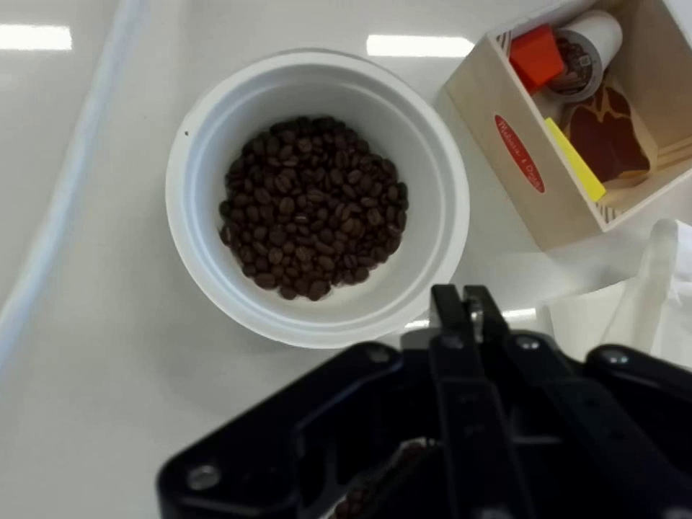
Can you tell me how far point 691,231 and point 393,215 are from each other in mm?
188

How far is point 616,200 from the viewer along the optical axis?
0.340 m

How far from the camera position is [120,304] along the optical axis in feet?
0.960

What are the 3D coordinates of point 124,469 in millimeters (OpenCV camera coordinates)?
(-116, 110, 281)

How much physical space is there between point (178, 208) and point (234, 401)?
114mm

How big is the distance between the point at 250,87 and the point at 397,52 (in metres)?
0.125

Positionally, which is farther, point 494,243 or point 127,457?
point 494,243

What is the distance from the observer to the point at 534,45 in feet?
1.059

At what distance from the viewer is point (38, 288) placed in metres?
0.286

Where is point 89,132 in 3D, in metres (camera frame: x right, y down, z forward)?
(-0.145, -0.072, 0.303)

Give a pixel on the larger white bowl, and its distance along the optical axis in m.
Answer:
[185, 208], 0.253 m

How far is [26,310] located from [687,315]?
384mm

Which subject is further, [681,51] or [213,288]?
[681,51]

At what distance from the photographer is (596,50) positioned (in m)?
0.323

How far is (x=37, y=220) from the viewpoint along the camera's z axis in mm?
291

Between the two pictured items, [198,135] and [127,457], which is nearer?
[198,135]

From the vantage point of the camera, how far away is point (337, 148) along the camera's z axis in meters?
0.309

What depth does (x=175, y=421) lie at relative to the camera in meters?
0.289

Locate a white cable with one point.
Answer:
[52,225]
